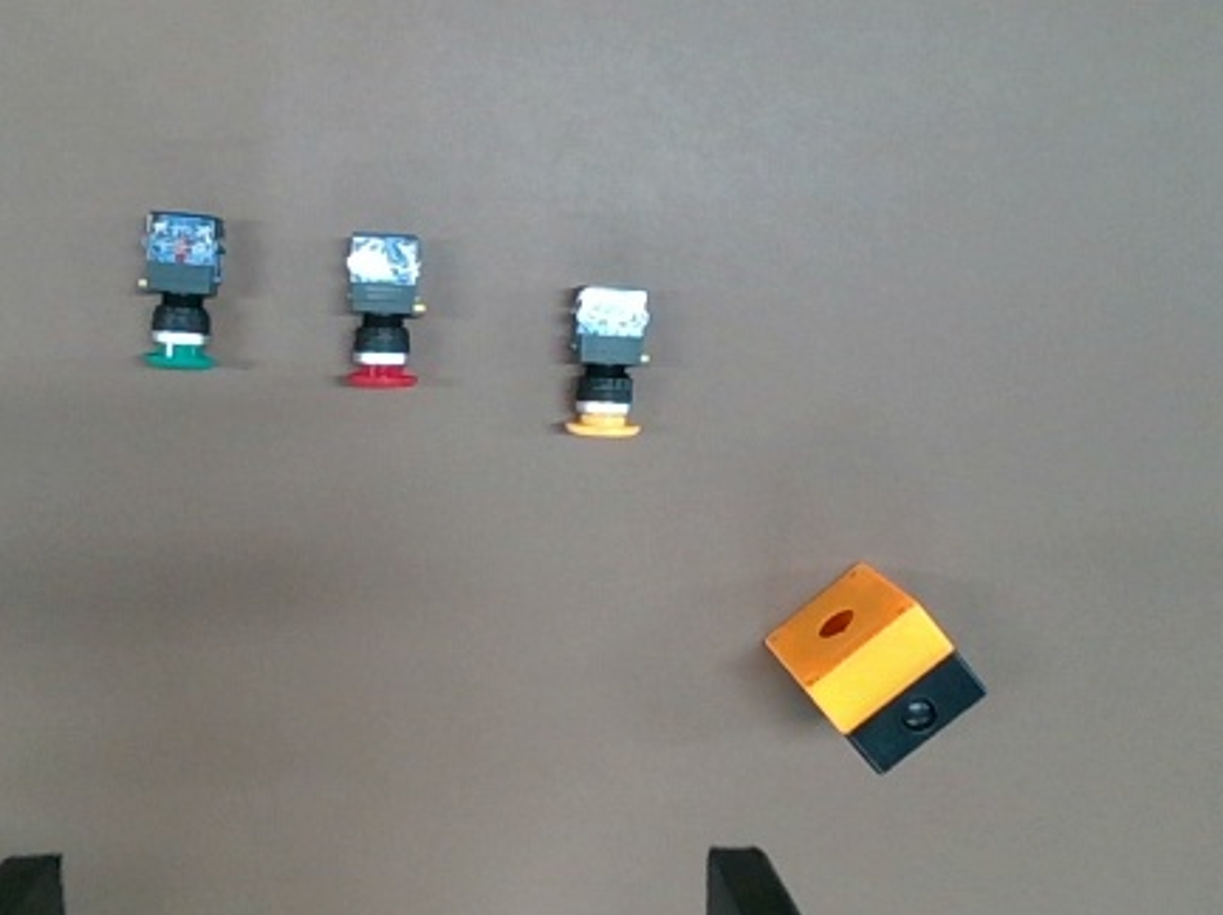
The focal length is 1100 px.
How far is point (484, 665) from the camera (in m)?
0.624
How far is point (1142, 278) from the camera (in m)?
0.585
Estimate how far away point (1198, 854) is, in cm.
65.8
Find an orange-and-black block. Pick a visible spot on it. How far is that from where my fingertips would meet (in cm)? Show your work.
Where the fingertips would meet: pixel (387, 871), depth ≈ 16.4 cm
Orange-and-black block: pixel (888, 679), depth ≈ 55.1 cm
Forward = object depth - fingertip depth = 55.1 - 16.4 = 38.7 cm
Right of the fingertips ≈ 22.8 cm
Down from the fingertips ≈ 4.4 cm
Straight-line distance = √(forward² + right² + down²) = √(38.7² + 22.8² + 4.4²) = 45.1 cm
